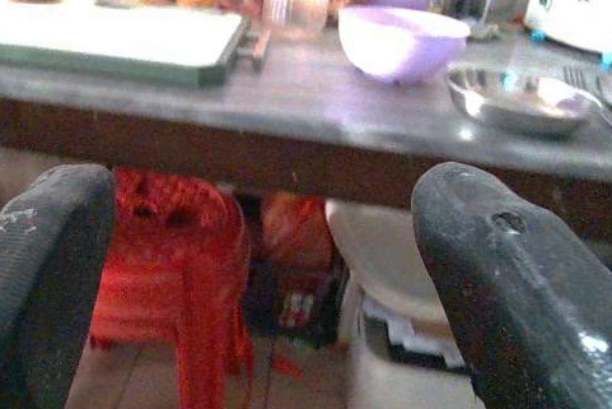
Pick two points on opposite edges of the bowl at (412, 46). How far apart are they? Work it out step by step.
True size ≈ 11.6 cm
Endpoints: (340, 39), (459, 51)
Size in the image = √((459 − 340)² + (51 − 39)²) = 120 px
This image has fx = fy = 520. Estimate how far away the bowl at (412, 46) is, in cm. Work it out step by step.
Depth = focal length × true size / size in the image = 520 × 11.6 / 120 = 50.3 cm
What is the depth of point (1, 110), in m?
0.498
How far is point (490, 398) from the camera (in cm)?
7.3
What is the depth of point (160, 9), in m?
0.669
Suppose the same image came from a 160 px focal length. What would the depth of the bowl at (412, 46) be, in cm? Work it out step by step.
Depth = focal length × true size / size in the image = 160 × 11.6 / 120 = 15.5 cm
